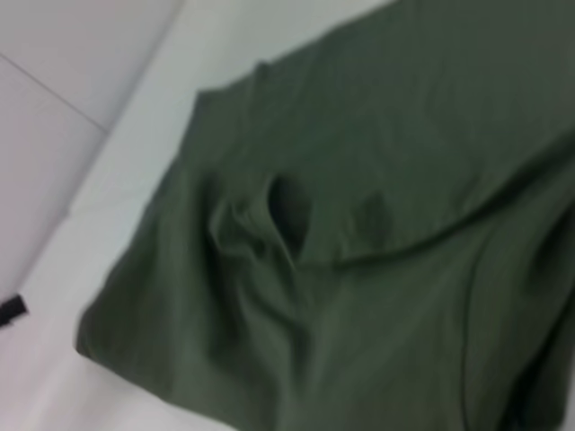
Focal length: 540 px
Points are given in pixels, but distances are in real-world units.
[request] distance from the spot at pixel [378, 332] to the spot at pixel [485, 160]? A rough figure will do.
[reply] 5 inches
[request] Am I right that the spot at pixel [322, 185] is closer to the camera than the spot at pixel [360, 398], or not?
[reply] no
[request] Is the camera closer to the spot at pixel [349, 224] than to the spot at pixel [378, 332]?
[reply] no
[request] What depth would a depth sensor at the camera report for the spot at pixel [429, 360]? A rough figure will do.
[reply] 11 inches
[request] From the viewpoint of this shot, is the spot at pixel [544, 80] under 18 inches away?
[reply] yes
[request] Not the pixel distance, the real one: how far is the spot at pixel [544, 80] from the spot at pixel [429, 360]? A rough figure will do.
[reply] 8 inches
